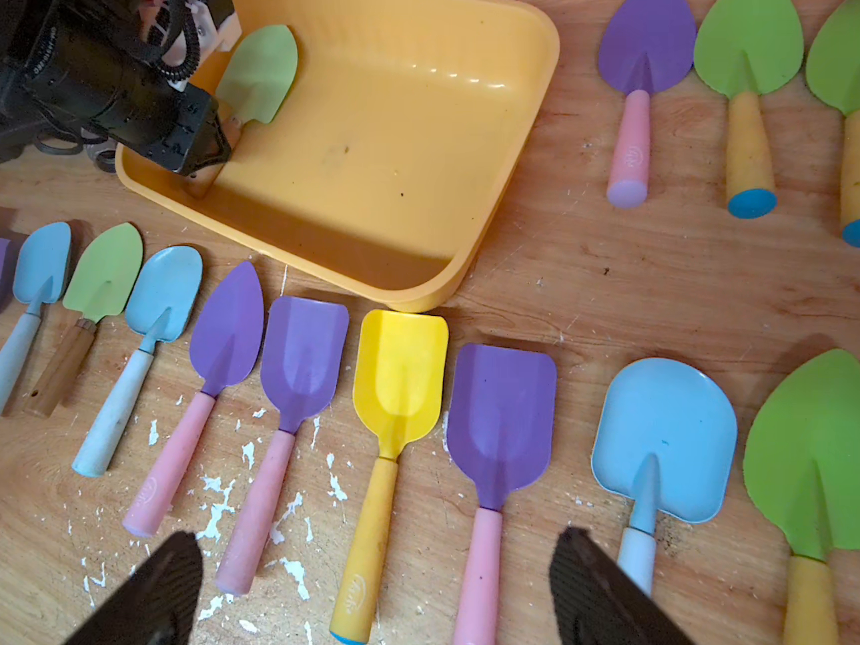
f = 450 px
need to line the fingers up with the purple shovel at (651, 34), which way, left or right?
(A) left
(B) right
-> B
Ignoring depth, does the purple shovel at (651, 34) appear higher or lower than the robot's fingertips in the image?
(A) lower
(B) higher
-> B
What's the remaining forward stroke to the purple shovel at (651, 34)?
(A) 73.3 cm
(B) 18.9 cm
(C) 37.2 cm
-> C
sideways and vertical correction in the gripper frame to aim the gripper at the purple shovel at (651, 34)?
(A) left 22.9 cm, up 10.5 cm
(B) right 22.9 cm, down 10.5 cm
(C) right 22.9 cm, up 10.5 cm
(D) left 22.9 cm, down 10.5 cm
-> C
